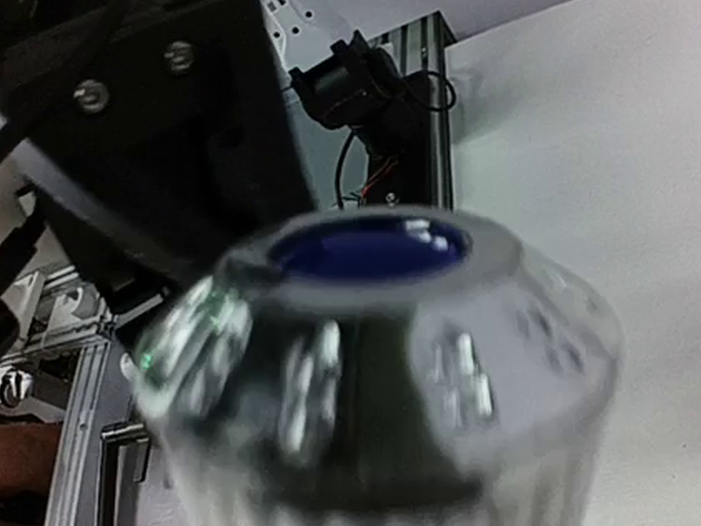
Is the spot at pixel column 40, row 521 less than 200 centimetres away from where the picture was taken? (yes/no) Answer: yes
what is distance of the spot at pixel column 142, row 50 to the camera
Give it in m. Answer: 0.11 metres
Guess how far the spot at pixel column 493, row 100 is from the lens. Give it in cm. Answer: 59 centimetres
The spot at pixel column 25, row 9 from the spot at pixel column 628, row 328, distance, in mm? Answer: 413 millimetres
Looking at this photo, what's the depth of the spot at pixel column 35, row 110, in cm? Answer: 10 centimetres
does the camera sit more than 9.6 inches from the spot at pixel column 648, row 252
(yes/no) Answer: yes
